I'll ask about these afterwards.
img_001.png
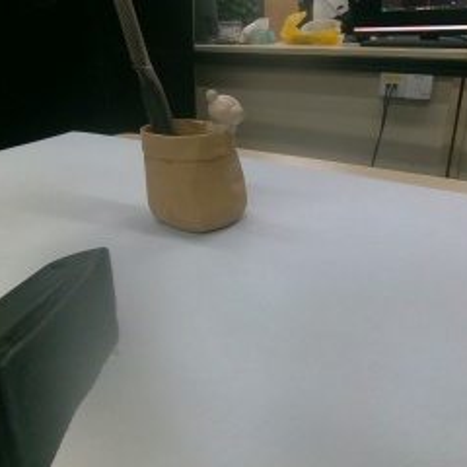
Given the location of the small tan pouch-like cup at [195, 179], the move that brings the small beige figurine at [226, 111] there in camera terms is 1 inch to the left, 2 inches down and 0 inches back.
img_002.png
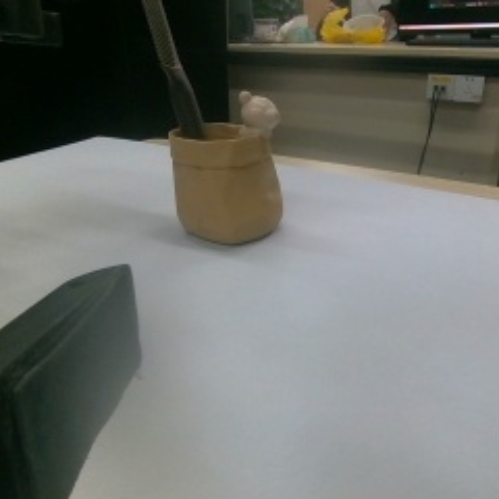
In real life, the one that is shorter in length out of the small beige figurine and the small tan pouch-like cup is the small beige figurine.
